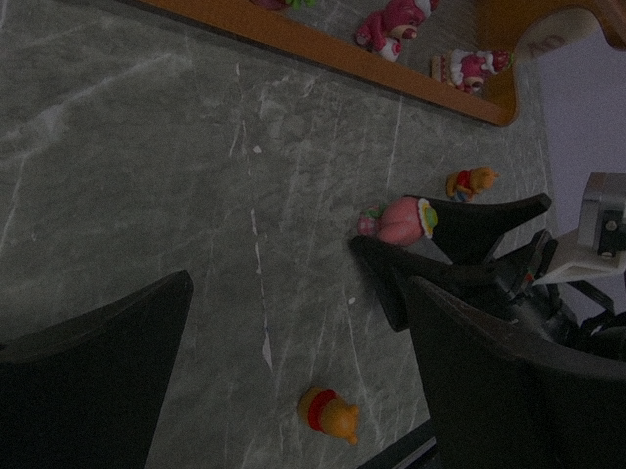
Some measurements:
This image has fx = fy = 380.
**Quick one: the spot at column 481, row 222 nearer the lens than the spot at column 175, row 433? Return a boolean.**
False

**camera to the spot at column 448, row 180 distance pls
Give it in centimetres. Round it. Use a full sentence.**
As far as I can tell, the spot at column 448, row 180 is 43cm from the camera.

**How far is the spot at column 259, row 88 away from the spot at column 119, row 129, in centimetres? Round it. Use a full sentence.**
Measured point to point, the spot at column 259, row 88 and the spot at column 119, row 129 are 10cm apart.

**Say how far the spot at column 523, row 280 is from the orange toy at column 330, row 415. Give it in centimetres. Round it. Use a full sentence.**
The segment joining the spot at column 523, row 280 and the orange toy at column 330, row 415 has a length of 15cm.

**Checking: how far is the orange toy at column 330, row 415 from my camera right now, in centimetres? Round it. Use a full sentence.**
The estimated depth of the orange toy at column 330, row 415 from the camera is 25cm.

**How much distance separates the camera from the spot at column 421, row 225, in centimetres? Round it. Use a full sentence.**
The range from the camera to the spot at column 421, row 225 is 29cm.

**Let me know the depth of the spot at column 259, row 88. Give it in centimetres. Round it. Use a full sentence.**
The camera sees the spot at column 259, row 88 at a depth of 27cm.

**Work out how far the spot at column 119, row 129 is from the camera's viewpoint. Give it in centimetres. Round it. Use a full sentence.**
The spot at column 119, row 129 has a depth from the camera of 21cm.

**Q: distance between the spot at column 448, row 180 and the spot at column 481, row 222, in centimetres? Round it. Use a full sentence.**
The Euclidean distance from the spot at column 448, row 180 to the spot at column 481, row 222 measures 11cm.

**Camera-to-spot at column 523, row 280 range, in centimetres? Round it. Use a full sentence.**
The camera sees the spot at column 523, row 280 at a depth of 23cm.

